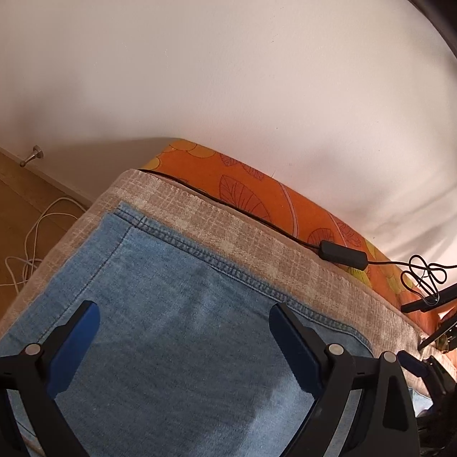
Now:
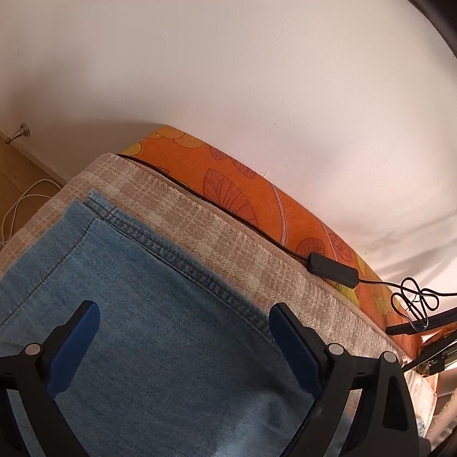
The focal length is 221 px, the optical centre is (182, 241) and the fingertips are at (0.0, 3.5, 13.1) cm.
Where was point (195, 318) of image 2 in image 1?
[223, 303]
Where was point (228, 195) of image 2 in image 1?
[242, 197]
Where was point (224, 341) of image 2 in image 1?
[251, 320]
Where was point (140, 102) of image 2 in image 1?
[151, 119]
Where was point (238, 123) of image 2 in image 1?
[243, 131]
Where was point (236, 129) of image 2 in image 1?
[240, 136]
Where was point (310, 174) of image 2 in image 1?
[313, 170]
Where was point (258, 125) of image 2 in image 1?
[261, 130]
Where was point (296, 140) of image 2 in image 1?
[297, 141]
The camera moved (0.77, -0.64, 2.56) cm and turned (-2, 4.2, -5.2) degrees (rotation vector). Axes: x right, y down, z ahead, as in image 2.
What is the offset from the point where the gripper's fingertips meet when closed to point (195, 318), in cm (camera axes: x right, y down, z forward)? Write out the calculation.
Same point in image 1: (223, 303)
Lens distortion: small
Corrected for the turn = (223, 303) rotated by (2, -4.2, 5.2) degrees = (201, 297)
Shift in y = 297 − 318 = -21 px
Pixels from centre = 297 − 241 = 56 px
Depth = (focal length × move down − pixels from centre × move ahead) ÷ shift = (221 × (-0.64) − 56 × 2.56) ÷ (-21) = (-141.44 − 143.36) ÷ (-21) = -284.8 ÷ (-21) = 13.6 cm
Right of the camera ≈ 0.8 cm
Down from the camera ≈ 4.9 cm
From the fingertips = (right, down, depth) − fingertips = (0.8, 4.9, 13.6) − (0.0, 3.5, 13.1) = (0.8, 1.4, 0.5) cm
Between the fingers? maybe
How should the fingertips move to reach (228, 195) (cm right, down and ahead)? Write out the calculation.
Same point in image 1: (242, 197)
Lens distortion: small
Corrected for the turn = (242, 197) rotated by (2, -4.2, 5.2) degrees = (229, 195)
Shift in x = 229 − 228 = 1 px, too small to triangulate
Depth by eye ≈ 21.1 cm
Right of the camera ≈ 4.6 cm
Down from the camera ≈ -4.5 cm
From the fingertips = (right, down, depth) − fingertips = (4.6, -4.5, 21.1) − (0.0, 3.5, 13.1) = (4.6, -8.0, 8.0) cm
Between the fingers? no
